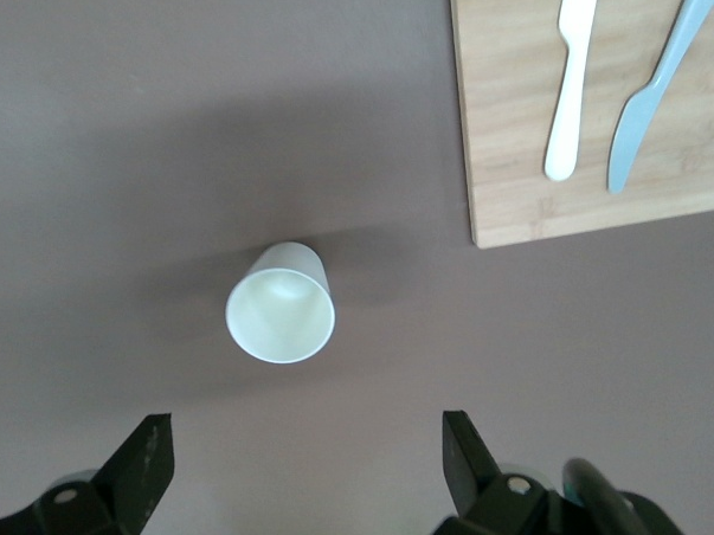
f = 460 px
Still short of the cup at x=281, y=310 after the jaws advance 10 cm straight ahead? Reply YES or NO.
YES
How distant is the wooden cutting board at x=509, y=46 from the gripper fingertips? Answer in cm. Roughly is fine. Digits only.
29
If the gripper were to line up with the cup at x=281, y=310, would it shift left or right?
left
